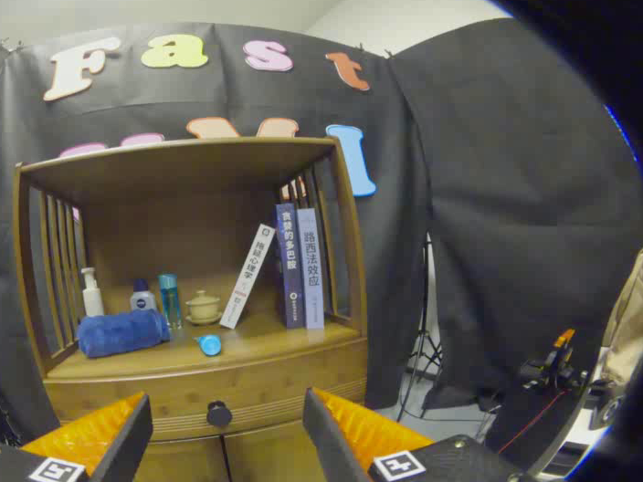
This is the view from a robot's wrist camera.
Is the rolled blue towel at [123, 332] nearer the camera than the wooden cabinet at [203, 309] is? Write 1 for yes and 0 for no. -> 1
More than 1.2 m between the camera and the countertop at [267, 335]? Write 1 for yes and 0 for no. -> 0
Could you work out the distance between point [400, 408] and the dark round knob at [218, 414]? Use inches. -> Between point [400, 408] and the dark round knob at [218, 414], the distance is 48.6 in.
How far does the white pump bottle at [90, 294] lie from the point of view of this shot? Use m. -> Measured from the camera, the white pump bottle at [90, 294] is 0.508 m away.
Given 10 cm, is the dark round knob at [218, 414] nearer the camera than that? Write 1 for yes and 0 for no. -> 0
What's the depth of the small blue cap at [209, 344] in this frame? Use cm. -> In camera coordinates, the small blue cap at [209, 344] has a depth of 40.7 cm.
